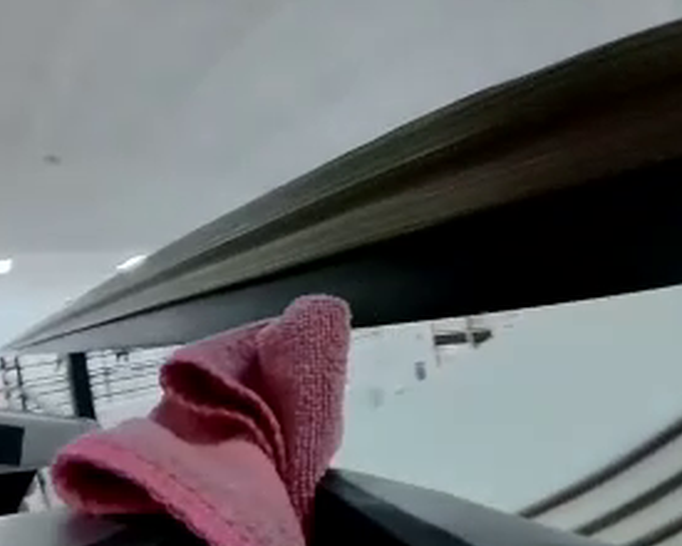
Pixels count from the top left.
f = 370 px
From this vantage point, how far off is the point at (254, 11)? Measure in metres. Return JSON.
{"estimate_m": 2.8}
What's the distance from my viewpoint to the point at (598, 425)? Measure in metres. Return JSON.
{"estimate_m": 1.2}
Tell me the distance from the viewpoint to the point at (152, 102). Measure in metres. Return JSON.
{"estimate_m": 3.5}
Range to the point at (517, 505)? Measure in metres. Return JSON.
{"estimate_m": 1.4}
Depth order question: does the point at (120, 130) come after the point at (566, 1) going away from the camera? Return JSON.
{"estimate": true}
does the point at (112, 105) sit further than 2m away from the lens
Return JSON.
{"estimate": true}
